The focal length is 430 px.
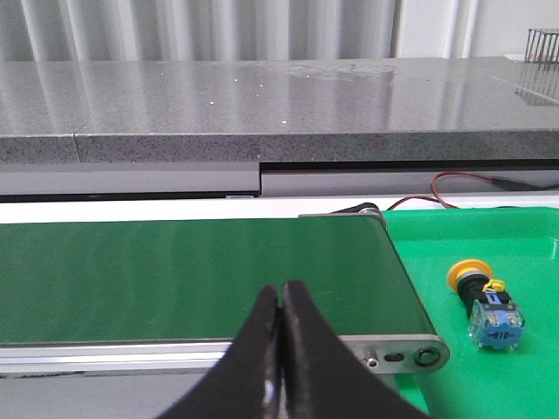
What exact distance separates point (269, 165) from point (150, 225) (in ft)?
0.776

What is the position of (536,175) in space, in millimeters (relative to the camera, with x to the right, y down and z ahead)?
(359, -32, 599)

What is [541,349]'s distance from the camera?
34.2 centimetres

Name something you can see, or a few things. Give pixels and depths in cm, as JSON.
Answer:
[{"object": "green conveyor belt", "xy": [192, 274], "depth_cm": 32.1}, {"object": "green tray", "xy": [514, 235], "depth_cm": 48.5}, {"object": "button", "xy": [484, 301], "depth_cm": 34.4}]

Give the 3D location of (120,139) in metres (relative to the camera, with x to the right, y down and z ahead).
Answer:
(-0.195, -0.075, 0.541)

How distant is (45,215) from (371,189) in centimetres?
43.2

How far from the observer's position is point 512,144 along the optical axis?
1.818 ft

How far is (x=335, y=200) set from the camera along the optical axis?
1.939 ft

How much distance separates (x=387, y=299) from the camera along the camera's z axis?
293mm

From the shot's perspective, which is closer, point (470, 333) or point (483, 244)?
point (470, 333)

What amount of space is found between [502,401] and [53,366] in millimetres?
296

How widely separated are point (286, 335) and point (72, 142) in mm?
530

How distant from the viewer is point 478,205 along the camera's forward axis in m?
0.565

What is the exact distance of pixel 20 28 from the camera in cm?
98.8

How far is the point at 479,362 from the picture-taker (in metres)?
0.331

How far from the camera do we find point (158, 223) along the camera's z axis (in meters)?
0.388

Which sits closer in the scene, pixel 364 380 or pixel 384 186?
pixel 364 380

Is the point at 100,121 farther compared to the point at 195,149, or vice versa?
the point at 100,121
